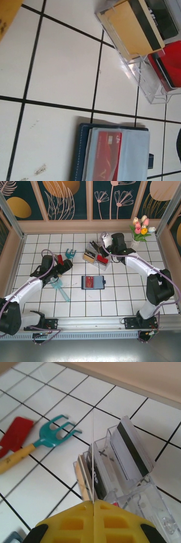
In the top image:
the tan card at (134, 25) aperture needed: 7 cm
